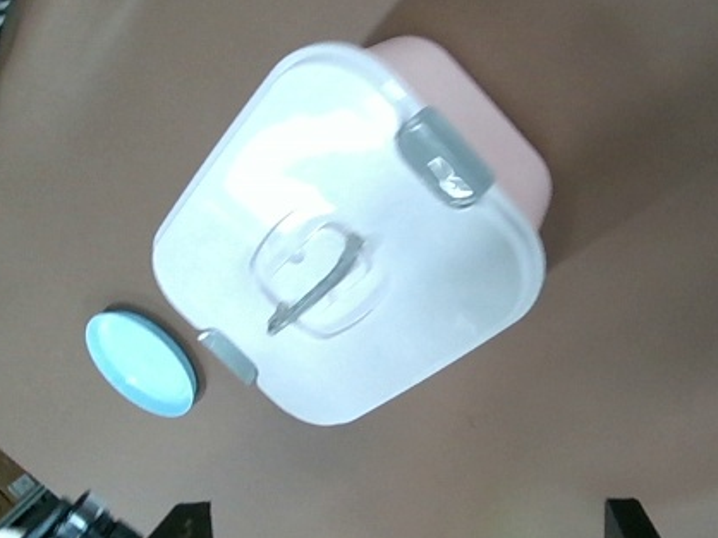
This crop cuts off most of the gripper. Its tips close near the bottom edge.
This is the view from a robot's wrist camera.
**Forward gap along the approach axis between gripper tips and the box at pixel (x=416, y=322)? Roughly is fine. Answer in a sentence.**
Ignoring sideways offset, the box at pixel (x=416, y=322) is ahead of the fingertips along the approach axis by 14 in.

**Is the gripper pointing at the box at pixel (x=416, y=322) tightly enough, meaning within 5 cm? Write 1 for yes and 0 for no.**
1

